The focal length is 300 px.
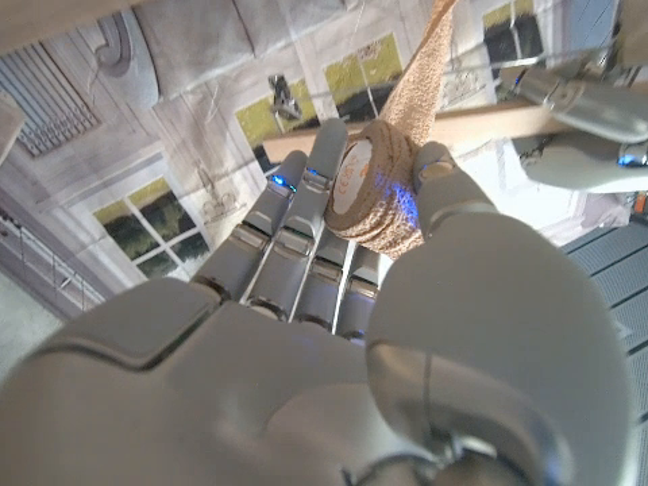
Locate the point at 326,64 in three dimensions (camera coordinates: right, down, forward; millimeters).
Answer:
(5, -325, 604)

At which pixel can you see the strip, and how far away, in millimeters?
[473, 128], 281 millimeters

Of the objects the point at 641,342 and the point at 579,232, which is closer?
the point at 579,232

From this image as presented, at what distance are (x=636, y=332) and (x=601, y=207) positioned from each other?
0.930m

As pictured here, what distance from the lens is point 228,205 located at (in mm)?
673

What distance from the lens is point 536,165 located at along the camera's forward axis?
0.284 m

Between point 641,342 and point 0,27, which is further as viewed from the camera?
point 641,342

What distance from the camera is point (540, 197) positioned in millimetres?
798

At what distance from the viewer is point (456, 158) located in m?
0.689

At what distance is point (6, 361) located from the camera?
64.3 centimetres

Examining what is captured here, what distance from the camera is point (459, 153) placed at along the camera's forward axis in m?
0.687

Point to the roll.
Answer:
(371, 191)

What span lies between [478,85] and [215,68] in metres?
0.541

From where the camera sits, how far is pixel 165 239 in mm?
691

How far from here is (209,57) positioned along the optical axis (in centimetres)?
56.5

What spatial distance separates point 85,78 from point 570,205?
3.827ft

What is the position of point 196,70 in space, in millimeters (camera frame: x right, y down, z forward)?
(-235, -292, 569)

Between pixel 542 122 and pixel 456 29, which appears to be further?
pixel 456 29

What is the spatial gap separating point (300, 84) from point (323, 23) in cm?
10.5
